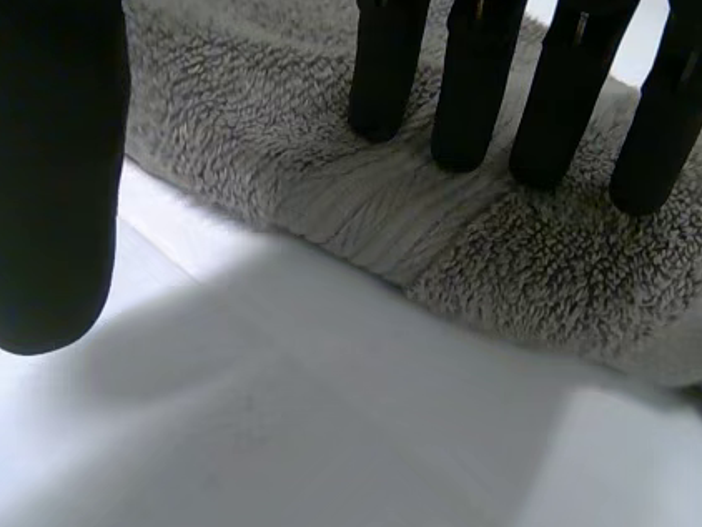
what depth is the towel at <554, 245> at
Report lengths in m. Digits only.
0.158
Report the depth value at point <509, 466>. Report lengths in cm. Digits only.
13.6
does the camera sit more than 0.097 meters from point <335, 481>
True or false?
true
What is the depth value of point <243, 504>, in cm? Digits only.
11.8
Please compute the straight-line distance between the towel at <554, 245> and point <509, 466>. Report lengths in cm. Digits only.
5.5
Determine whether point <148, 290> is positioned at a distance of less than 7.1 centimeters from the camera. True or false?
false
